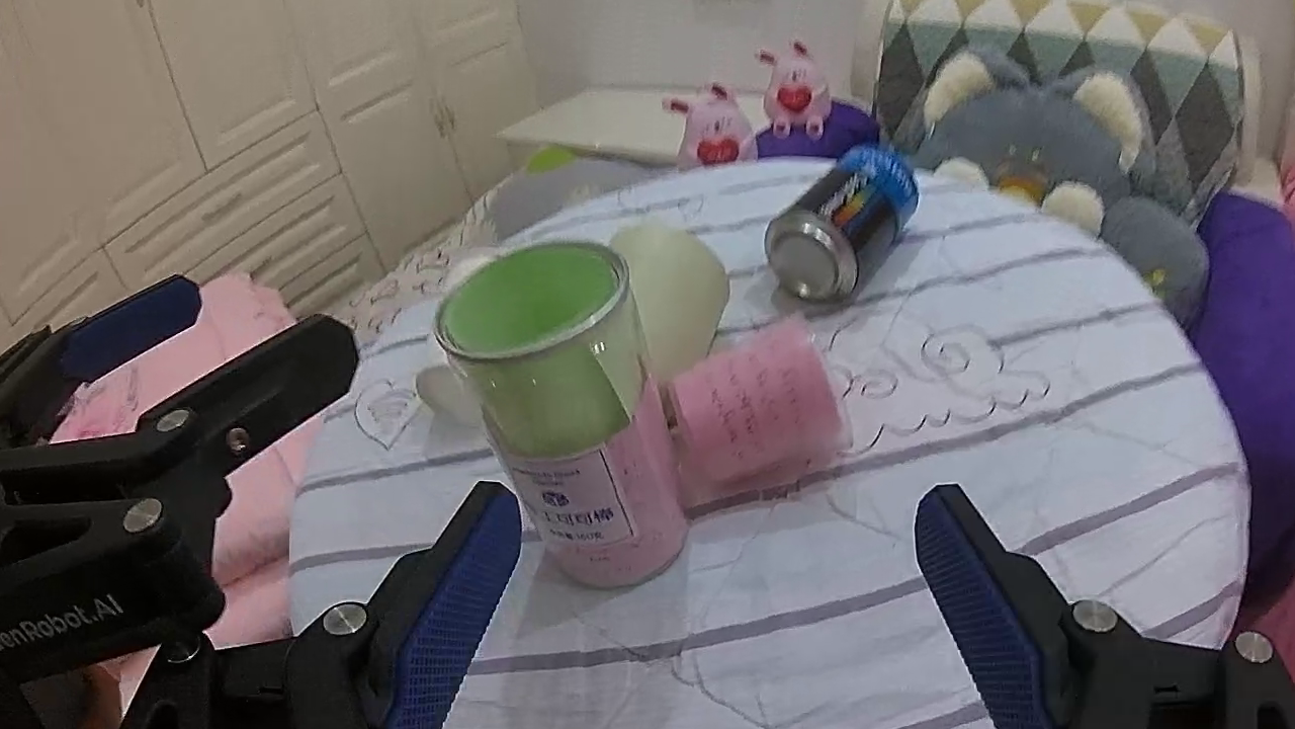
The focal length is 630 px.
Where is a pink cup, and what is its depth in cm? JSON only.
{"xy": [757, 407], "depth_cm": 26.6}
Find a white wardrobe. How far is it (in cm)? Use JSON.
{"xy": [218, 23], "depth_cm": 120.3}
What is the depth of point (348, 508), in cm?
30.5
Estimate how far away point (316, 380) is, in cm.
11.2
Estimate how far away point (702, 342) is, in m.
0.335
